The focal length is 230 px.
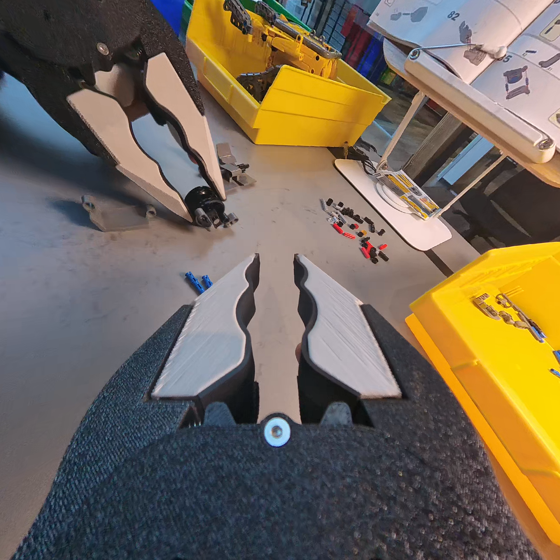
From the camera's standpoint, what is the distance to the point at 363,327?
0.084 m

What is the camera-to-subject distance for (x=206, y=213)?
0.204 m

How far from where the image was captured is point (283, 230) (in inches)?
10.46

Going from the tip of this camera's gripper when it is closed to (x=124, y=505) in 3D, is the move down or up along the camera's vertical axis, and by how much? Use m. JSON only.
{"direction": "down", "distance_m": 0.054}

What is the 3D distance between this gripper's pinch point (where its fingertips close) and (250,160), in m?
0.231

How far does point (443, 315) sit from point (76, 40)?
1.032 ft

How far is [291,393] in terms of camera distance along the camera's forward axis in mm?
166

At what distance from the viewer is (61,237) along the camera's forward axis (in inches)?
6.56

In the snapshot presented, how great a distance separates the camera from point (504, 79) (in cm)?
26.8

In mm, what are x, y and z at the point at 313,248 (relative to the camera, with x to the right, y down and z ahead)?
(38, -36, 268)

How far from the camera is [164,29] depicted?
15.5 cm

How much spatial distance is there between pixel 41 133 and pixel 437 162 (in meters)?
2.171

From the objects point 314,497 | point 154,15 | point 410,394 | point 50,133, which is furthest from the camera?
point 50,133

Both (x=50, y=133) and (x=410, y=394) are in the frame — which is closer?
(x=410, y=394)

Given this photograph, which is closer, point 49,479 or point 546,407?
point 49,479

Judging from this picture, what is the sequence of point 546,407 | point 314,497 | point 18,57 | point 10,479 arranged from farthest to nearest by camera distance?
1. point 546,407
2. point 18,57
3. point 10,479
4. point 314,497

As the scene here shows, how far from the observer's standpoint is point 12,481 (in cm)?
10.0

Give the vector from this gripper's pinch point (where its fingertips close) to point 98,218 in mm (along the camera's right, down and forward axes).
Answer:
(-138, -32, 25)

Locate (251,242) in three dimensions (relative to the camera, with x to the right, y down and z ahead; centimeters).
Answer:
(-2.9, -3.8, 23.6)

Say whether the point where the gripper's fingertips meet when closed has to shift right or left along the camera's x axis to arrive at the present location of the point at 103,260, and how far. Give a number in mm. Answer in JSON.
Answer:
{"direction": "left", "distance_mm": 126}

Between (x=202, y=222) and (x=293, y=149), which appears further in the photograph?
(x=293, y=149)

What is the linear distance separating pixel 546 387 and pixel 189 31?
0.681m

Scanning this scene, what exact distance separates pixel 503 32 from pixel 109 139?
0.421 m

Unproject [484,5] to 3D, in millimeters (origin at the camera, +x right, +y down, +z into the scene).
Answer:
(230, -310, 265)

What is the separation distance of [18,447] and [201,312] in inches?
4.32

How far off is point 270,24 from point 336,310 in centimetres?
53.5

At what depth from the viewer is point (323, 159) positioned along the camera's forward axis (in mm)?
420
